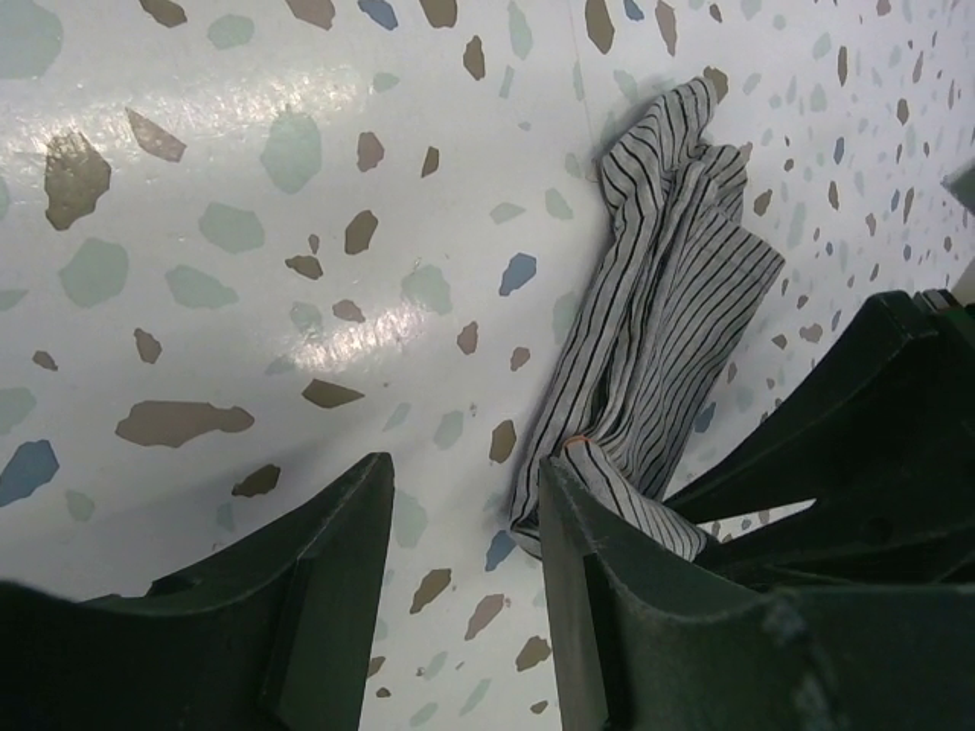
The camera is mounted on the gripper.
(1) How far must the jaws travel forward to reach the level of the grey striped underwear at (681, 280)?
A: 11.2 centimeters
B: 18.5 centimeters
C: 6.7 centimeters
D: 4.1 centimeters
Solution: A
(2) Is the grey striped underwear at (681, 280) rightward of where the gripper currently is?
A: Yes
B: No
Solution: A
